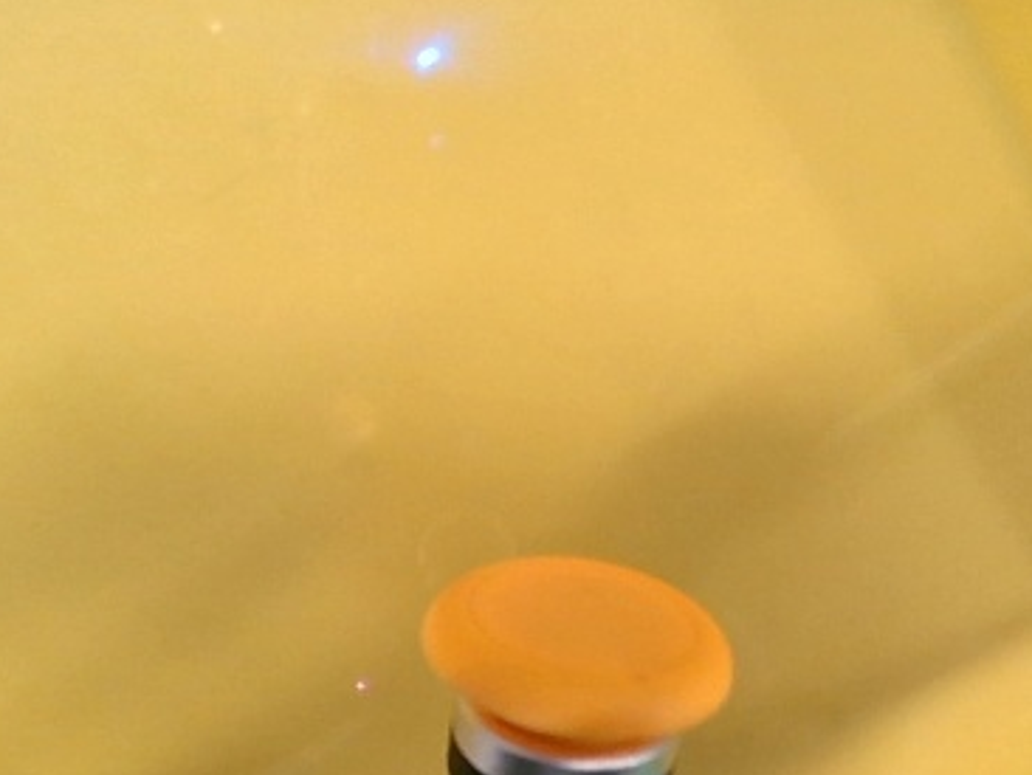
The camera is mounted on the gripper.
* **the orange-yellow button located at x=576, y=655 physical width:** 3.6 centimetres
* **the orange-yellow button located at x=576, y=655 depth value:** 12.7 centimetres
